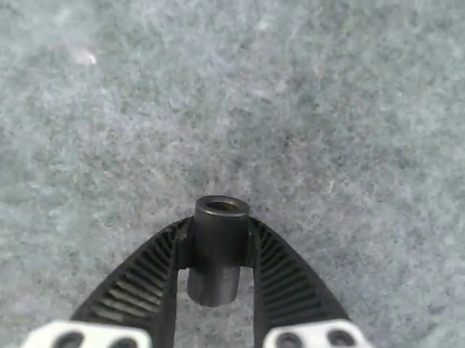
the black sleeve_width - 0.8 in
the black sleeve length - 1.5 in
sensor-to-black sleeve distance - 4.2 in
